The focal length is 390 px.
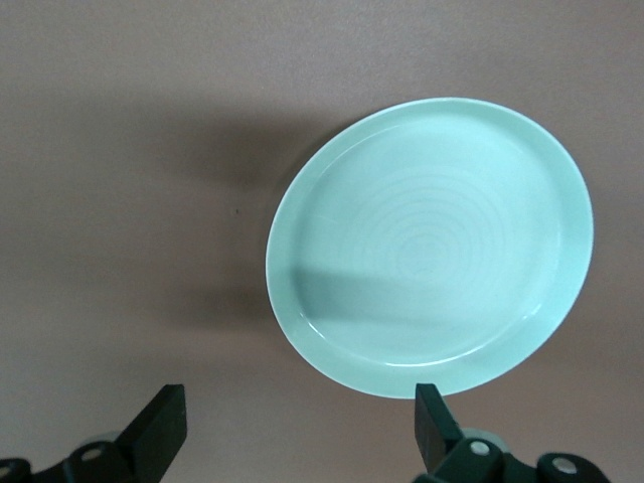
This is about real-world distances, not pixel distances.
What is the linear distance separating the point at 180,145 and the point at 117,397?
18.1 centimetres

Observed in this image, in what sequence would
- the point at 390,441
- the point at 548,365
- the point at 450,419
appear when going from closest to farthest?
1. the point at 450,419
2. the point at 548,365
3. the point at 390,441

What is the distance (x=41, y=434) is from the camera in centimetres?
27.4

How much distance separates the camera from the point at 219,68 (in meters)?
0.191

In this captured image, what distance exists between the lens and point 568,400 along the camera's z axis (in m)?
0.285

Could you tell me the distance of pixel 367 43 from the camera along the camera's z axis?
190 mm

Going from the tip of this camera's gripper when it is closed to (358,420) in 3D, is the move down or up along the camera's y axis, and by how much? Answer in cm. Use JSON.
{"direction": "down", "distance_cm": 6.5}

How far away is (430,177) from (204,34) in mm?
136

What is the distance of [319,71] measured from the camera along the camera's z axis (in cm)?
19.4

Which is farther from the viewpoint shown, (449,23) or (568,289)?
(568,289)

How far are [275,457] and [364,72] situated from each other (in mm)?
272

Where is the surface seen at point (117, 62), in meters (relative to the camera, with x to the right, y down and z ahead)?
(-0.101, -0.089, 0.188)

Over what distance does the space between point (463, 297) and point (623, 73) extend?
0.480 feet

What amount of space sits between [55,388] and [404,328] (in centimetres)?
23.6

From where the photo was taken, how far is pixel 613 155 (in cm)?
21.7

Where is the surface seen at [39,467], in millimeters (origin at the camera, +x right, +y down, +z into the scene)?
(-210, 163, 285)

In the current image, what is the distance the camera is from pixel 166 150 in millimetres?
205

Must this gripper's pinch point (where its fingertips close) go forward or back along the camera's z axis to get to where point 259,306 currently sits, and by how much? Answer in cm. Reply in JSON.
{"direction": "forward", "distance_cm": 7.9}

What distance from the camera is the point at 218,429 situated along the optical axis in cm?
28.0

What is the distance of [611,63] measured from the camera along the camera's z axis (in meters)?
0.199

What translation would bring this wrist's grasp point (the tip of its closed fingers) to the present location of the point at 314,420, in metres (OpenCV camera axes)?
(0.003, 0.064, 0.116)

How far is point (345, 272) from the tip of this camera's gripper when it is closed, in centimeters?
8.8

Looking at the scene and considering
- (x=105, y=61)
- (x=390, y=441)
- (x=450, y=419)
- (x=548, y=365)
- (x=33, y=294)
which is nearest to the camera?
(x=450, y=419)

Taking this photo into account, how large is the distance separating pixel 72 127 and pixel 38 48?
0.036 m

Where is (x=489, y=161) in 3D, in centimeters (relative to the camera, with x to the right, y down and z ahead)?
(9.1, -4.7, 21.4)

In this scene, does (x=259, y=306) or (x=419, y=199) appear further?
(x=259, y=306)

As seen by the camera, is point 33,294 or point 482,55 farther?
point 33,294
